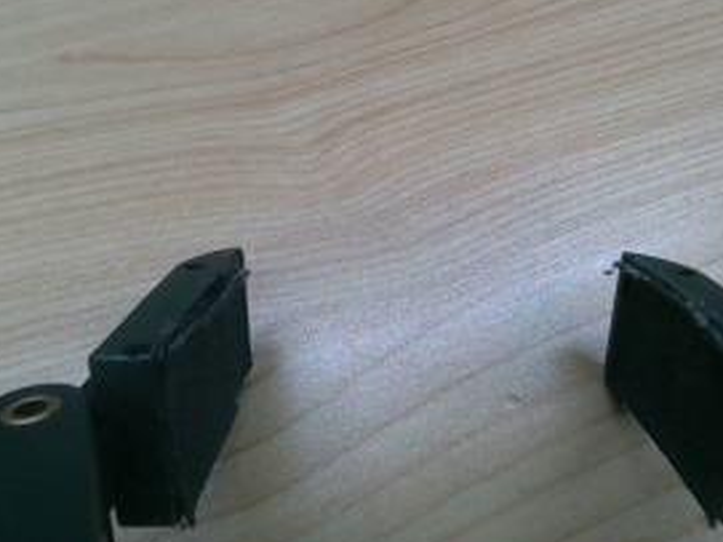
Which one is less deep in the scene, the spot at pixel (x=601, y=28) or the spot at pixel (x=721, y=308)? The spot at pixel (x=721, y=308) is in front.
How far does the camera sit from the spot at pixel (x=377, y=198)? I'd estimate 0.124 meters.
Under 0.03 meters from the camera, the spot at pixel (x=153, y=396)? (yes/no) No
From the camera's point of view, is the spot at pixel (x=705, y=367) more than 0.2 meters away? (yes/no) No
